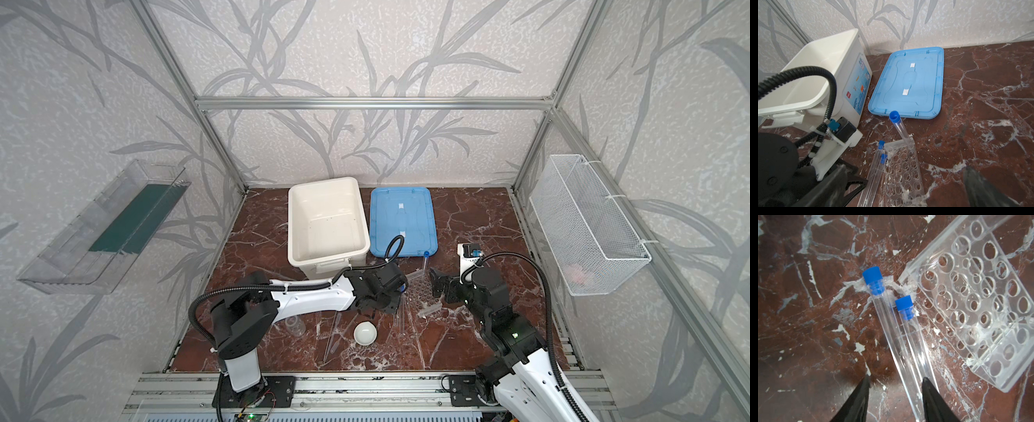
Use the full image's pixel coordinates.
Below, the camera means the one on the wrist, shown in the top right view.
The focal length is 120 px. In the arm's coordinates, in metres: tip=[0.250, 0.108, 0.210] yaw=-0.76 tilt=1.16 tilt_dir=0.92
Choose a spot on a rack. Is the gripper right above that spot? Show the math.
Rack: at (901, 177)
Where the gripper would land: (926, 191)
Gap right in the image ≈ -0.054 m
Gap up in the image ≈ 0.027 m
Image right, in the arm's axes = (cos(yaw), sin(yaw)) = (cos(-0.76), sin(-0.76)) = (0.725, -0.689)
Image up, in the arm's axes = (-sin(yaw), cos(yaw)) = (0.689, 0.725)
Move = gap right × image right + gap up × image up = -0.054 × (0.725, -0.689) + 0.027 × (0.689, 0.725) = (-0.021, 0.057) m
Goal = tip + move = (0.250, 0.108) + (-0.021, 0.057) = (0.229, 0.165) m
Distance to move = √((-0.021)² + 0.057²) = 0.061 m
Lined up (within 0.02 m)? 0.061 ≥ 0.02, so no
